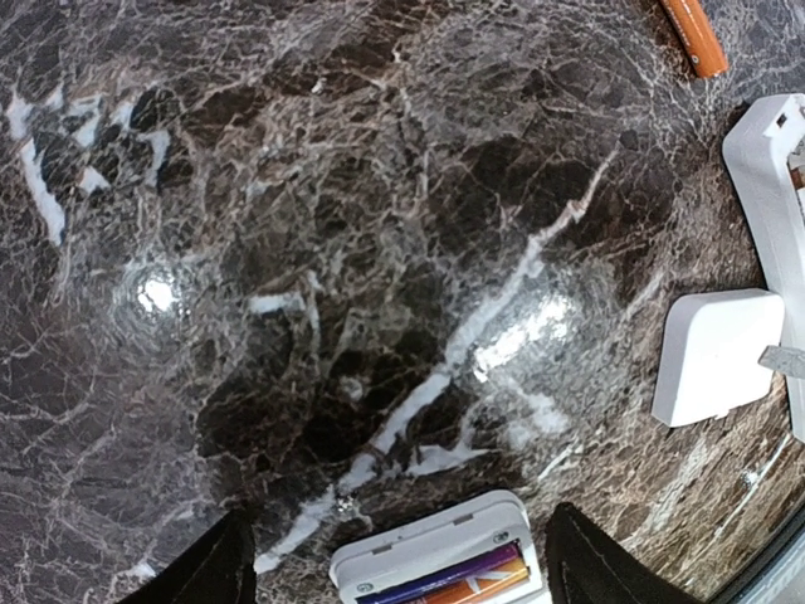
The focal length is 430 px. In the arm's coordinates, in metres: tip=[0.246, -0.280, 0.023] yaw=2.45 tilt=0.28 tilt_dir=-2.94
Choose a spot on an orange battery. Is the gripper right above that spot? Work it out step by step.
Orange battery: pixel (688, 18)
Where the gripper would land: (394, 505)
Offset right in the picture ≈ 0.080 m
Offset up in the picture ≈ 0.129 m
Picture right, in the arm's axes = (cos(yaw), sin(yaw)) = (cos(2.45), sin(2.45)) = (-0.770, 0.638)
Picture up, in the arm's axes = (-sin(yaw), cos(yaw)) = (-0.638, -0.770)
Move = offset right × picture right + offset up × picture up = 0.080 × (-0.770, 0.638) + 0.129 × (-0.638, -0.770) = (-0.144, -0.048) m
New position = tip + move = (0.246, -0.280) + (-0.144, -0.048) = (0.102, -0.328) m
Length of the move = √((-0.144)² + (-0.048)²) = 0.152 m
Lined up (within 0.02 m)? 0.152 ≥ 0.02, so no
